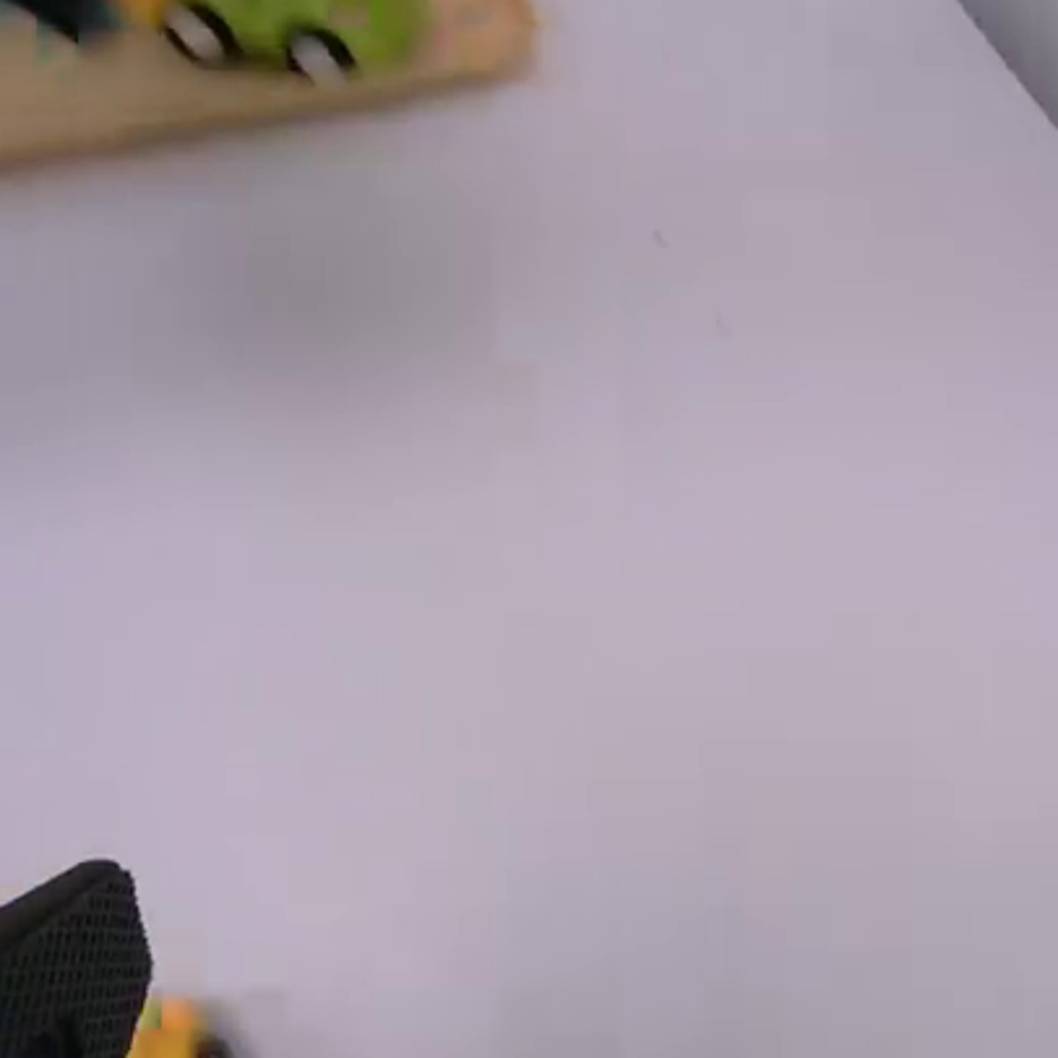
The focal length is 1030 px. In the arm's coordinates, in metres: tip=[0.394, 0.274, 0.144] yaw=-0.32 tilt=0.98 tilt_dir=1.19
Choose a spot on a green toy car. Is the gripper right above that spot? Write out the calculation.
Green toy car: pixel (308, 9)
Where the gripper would land: (571, 1046)
Gap right in the image ≈ -0.108 m
Gap up in the image ≈ 0.341 m
Image right, in the arm's axes = (cos(yaw), sin(yaw)) = (cos(-0.32), sin(-0.32)) = (0.949, -0.315)
Image up, in the arm's axes = (-sin(yaw), cos(yaw)) = (0.315, 0.949)
Move = gap right · image right + gap up · image up = -0.108 · (0.949, -0.315) + 0.341 · (0.315, 0.949) = (0.005, 0.358) m
Goal = tip + move = (0.394, 0.274) + (0.005, 0.358) = (0.399, 0.632) m
Distance to move = √(0.005² + 0.358²) = 0.358 m
Lined up (within 0.02 m)? 0.358 ≥ 0.02, so no
